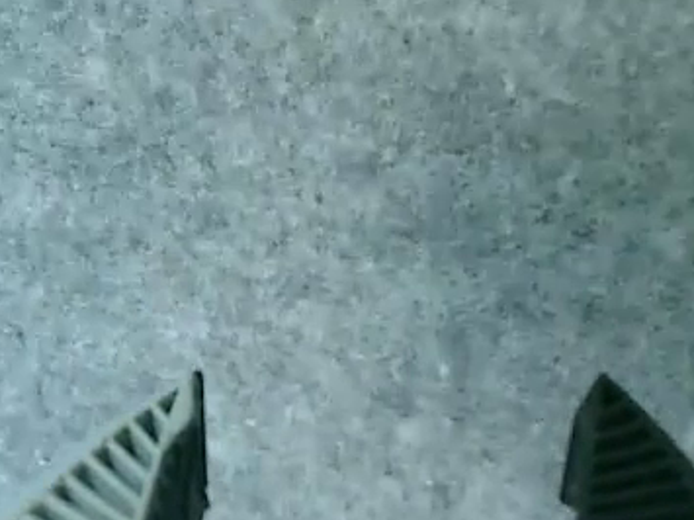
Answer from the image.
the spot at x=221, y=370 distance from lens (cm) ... 18.0
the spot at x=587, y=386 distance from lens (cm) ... 16.9
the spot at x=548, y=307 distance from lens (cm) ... 16.9
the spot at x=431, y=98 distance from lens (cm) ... 16.8
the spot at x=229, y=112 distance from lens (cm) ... 17.5
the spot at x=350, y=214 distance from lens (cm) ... 17.3
